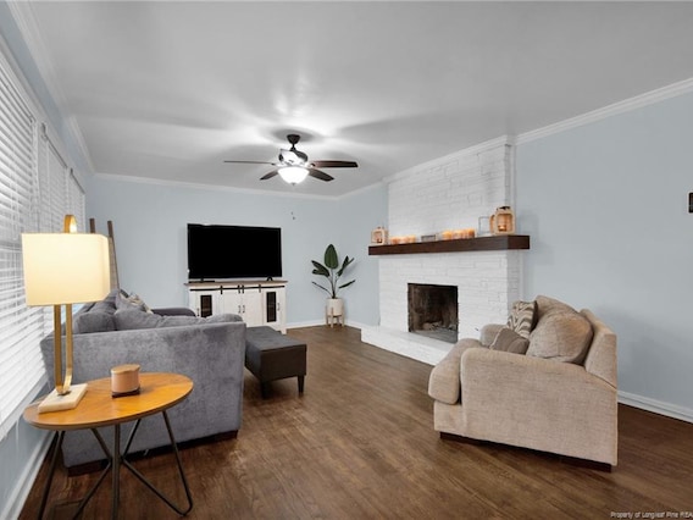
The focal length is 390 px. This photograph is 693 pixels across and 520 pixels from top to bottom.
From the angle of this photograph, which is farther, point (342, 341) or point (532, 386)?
point (342, 341)

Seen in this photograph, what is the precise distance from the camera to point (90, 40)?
7.26 feet

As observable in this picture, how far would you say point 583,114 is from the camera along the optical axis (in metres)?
3.32

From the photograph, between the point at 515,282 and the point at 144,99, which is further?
the point at 515,282

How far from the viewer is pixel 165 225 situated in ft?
19.1

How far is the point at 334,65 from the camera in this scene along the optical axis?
2.47 metres

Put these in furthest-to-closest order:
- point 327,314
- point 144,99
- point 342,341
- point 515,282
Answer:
1. point 327,314
2. point 342,341
3. point 515,282
4. point 144,99

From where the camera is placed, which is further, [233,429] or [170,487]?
[233,429]

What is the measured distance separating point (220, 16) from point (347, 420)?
8.79 ft

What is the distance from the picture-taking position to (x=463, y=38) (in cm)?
220

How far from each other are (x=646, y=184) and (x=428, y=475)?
8.95ft

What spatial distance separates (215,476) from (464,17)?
2804 millimetres

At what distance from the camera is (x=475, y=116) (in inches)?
132

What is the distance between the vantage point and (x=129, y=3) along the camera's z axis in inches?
74.8

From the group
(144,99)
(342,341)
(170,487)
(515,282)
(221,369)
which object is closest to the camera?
(170,487)

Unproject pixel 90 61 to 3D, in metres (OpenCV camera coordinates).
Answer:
(-1.59, -1.23, 2.43)

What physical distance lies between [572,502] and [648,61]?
266 centimetres

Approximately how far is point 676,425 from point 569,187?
6.64 ft

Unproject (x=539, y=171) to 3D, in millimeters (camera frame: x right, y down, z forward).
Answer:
(1885, -861, 3768)

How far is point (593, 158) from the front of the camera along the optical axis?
10.9 ft

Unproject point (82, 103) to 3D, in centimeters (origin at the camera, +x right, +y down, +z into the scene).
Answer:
(-204, -121, 302)

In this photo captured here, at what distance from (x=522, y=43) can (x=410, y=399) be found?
2.70 meters

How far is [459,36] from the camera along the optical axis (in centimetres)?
218
